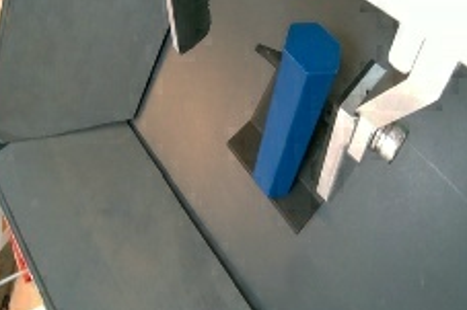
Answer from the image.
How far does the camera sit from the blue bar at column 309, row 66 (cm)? 25.0 cm
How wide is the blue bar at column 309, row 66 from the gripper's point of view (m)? 0.041 m
